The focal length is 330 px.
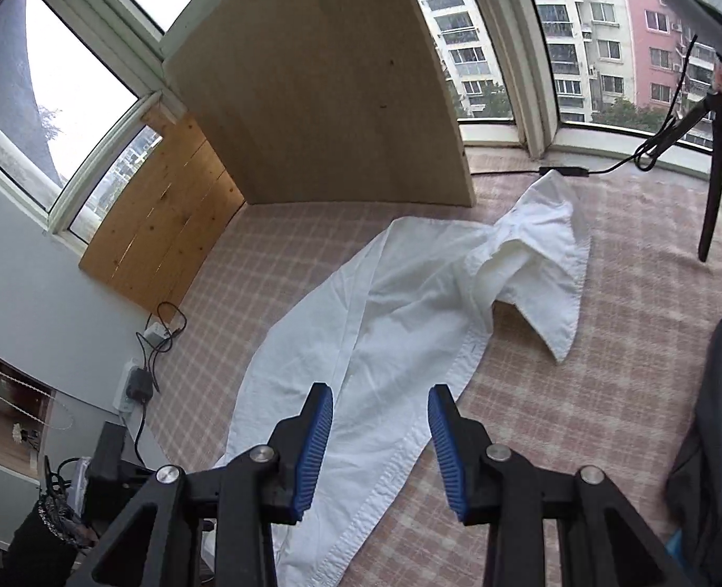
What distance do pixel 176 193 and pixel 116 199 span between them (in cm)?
14.9

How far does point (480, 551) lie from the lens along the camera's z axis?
20.0cm

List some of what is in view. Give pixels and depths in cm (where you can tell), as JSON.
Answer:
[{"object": "tripod leg", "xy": [712, 178]}, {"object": "wooden board", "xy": [315, 88], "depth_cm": 35.7}]

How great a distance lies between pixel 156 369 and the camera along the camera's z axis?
615 mm

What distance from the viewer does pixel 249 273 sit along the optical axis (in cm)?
57.0

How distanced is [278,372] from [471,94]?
0.48 meters

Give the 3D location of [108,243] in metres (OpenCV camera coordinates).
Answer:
(-0.545, -0.114, 0.536)

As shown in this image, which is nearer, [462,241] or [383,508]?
[383,508]

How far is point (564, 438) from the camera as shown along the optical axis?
0.22 metres

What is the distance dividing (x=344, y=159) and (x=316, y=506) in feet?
1.47

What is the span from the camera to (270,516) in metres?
0.06

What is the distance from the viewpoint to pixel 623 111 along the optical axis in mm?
267

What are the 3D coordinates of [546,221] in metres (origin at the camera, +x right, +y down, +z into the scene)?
(0.187, -0.075, 0.285)

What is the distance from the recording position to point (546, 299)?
275 mm

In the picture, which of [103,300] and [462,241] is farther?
[103,300]

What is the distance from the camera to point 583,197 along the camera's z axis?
0.31 meters

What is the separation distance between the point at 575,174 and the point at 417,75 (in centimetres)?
23.4

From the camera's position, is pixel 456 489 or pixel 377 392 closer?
pixel 456 489
